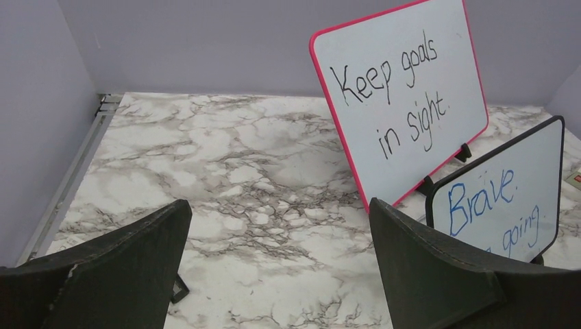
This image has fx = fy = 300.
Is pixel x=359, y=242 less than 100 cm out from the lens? yes
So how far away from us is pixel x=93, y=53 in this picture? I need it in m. 0.598 m
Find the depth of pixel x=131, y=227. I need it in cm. 10.1 cm
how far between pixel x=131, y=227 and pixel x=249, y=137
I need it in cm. 50.6 cm
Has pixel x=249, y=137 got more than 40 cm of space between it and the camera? yes
